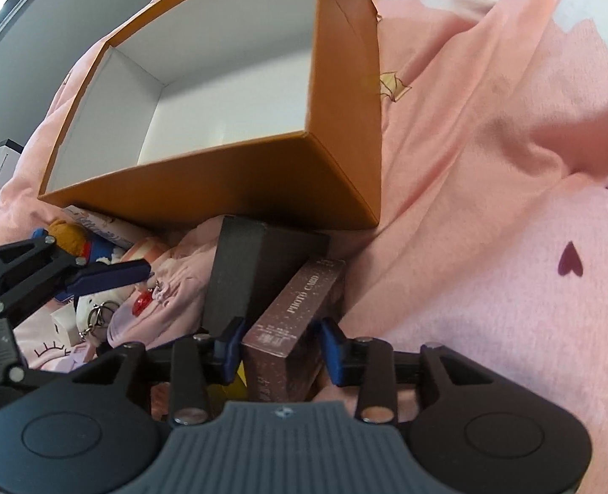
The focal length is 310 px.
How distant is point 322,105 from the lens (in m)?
0.11

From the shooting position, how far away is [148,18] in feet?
0.79

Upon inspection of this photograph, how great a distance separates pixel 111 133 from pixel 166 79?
11.2cm

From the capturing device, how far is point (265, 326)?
0.12 m

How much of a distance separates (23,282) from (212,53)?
1.031 feet

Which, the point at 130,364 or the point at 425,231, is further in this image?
the point at 425,231

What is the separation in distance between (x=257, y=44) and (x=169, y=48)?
0.11 m

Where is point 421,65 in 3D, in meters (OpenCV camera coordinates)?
(0.093, -0.140, 0.205)

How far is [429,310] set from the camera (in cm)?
12.6

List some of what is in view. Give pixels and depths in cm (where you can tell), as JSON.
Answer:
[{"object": "orange box", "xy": [248, 185], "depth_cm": 15.2}, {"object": "small bear plush", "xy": [66, 235], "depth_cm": 24.4}, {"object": "key ring", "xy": [96, 307]}, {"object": "brown box", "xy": [290, 324], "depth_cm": 12.3}]

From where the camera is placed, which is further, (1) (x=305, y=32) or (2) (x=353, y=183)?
(1) (x=305, y=32)

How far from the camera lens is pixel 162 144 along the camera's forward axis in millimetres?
321

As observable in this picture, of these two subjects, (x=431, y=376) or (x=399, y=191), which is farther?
(x=399, y=191)

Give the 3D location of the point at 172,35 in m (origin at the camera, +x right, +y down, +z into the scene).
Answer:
(-0.141, -0.237, 0.273)

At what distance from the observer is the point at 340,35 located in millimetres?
139

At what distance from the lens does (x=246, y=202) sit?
0.18 meters

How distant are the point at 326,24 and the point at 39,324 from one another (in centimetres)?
35.0

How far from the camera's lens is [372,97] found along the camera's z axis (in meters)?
0.18
